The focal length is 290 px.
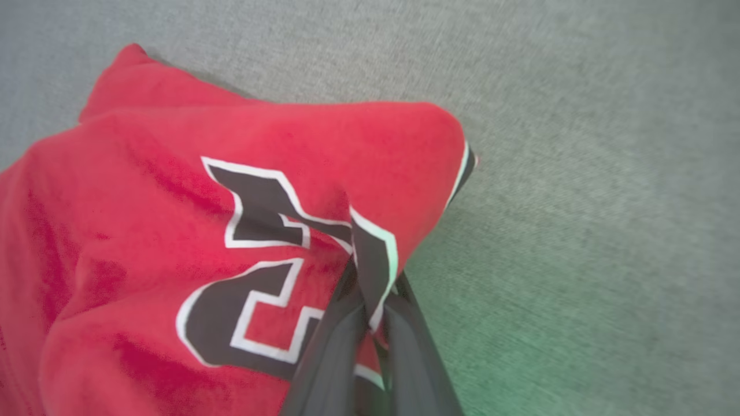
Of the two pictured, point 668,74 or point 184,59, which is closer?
point 668,74

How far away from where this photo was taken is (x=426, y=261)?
112 millimetres

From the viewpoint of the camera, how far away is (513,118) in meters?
0.11

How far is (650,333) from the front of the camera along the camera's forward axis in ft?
0.31

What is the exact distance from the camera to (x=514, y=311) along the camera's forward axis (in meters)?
0.10

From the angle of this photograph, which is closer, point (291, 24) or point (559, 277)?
point (559, 277)

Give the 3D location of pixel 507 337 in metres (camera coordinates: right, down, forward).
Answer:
(0.051, 0.047, 0.103)

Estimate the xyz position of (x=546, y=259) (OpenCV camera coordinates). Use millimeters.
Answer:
(65, 19, 103)

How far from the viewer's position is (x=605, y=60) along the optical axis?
108 millimetres

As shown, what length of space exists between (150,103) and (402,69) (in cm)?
11.7

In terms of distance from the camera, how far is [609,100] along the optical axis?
10.5 cm

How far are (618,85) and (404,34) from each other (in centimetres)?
8.8

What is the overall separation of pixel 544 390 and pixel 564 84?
11.5 cm

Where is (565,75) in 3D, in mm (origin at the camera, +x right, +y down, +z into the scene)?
(78, -52, 110)

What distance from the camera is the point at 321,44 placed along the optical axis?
13.3 centimetres

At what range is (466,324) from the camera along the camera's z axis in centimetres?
10.7

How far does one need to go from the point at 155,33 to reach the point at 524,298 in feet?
0.76

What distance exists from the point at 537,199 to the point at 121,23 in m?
0.25

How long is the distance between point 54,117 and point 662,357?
1.094 feet

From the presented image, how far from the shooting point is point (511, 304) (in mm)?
104

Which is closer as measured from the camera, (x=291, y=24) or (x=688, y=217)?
(x=688, y=217)
